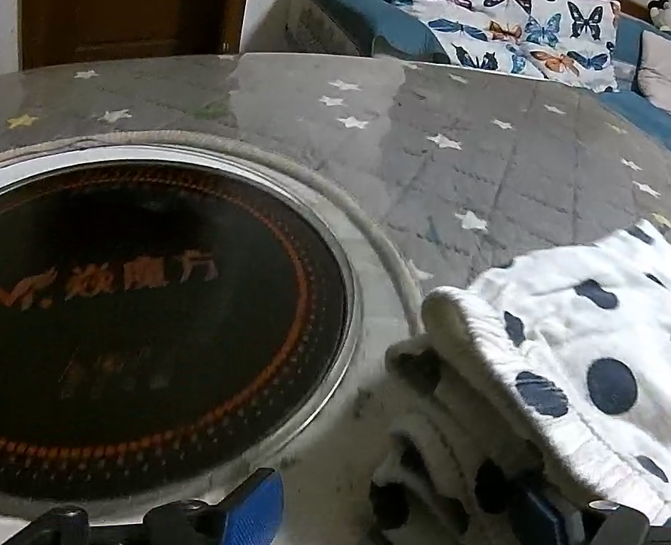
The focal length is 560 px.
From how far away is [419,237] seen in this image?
0.303 m

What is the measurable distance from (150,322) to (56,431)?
0.064 m

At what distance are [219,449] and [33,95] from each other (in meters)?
0.371

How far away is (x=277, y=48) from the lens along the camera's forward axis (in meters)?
2.237

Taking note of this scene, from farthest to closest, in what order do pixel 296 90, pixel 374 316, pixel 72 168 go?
pixel 296 90
pixel 72 168
pixel 374 316

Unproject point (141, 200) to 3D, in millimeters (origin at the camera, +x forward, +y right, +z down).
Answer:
(294, -108, -42)

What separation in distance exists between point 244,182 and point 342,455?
18.9 cm

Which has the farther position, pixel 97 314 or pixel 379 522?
pixel 97 314

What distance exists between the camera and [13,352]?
7.77 inches

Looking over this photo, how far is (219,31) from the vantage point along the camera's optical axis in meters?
2.157

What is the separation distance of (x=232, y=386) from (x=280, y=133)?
0.740 feet

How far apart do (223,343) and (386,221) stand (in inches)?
5.06

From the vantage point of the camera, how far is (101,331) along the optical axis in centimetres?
21.5

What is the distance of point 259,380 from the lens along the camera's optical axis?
0.208 metres

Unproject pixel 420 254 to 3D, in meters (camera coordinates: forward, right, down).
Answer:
(0.290, 0.045, -0.010)

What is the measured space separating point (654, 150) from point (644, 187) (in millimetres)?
160

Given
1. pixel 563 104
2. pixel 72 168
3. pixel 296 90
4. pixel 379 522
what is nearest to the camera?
pixel 379 522

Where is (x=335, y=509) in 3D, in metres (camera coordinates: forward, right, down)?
(0.168, -0.001, 0.076)

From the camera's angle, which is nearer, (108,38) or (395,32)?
(395,32)

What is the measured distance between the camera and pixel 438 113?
0.471m

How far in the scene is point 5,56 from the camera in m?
1.856

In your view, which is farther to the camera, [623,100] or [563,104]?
[623,100]

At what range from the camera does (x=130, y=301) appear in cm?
23.1
